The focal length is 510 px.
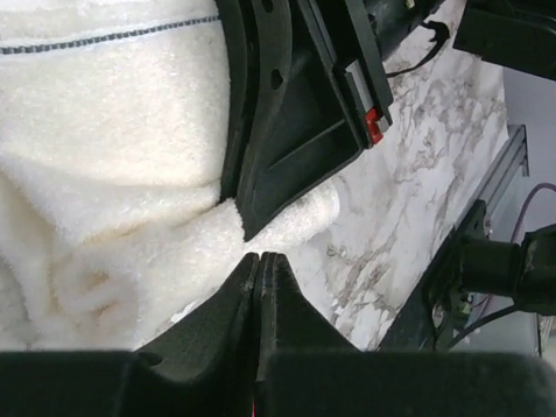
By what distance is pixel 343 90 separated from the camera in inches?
9.65

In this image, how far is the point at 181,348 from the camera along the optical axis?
0.079 metres

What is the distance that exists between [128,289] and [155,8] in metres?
0.123

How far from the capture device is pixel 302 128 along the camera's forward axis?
0.255 m

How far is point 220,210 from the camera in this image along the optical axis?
0.246 meters

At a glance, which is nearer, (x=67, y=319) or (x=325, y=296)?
(x=67, y=319)

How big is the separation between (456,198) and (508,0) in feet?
1.202

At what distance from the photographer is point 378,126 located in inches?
10.23

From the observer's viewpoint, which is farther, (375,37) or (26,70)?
(375,37)

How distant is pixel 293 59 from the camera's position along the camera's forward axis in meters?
0.231

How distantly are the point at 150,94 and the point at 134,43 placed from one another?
0.074 ft

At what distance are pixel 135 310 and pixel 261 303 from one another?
4.31 inches

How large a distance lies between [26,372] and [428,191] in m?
0.518

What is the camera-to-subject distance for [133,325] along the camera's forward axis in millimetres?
199

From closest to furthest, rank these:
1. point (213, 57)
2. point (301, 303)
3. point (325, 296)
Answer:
point (301, 303)
point (213, 57)
point (325, 296)

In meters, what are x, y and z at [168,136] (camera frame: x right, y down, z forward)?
(-0.050, -0.033, 0.232)

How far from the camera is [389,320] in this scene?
469mm

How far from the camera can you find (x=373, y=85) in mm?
247

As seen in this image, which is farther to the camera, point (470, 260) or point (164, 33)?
point (470, 260)

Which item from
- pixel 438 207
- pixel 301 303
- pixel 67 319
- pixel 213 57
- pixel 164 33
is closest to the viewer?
pixel 301 303

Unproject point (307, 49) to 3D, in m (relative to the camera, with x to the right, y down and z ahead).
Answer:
(0.013, -0.073, 0.232)

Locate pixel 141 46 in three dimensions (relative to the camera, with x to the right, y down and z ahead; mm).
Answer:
(-59, -70, 217)

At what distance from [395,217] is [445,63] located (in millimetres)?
193
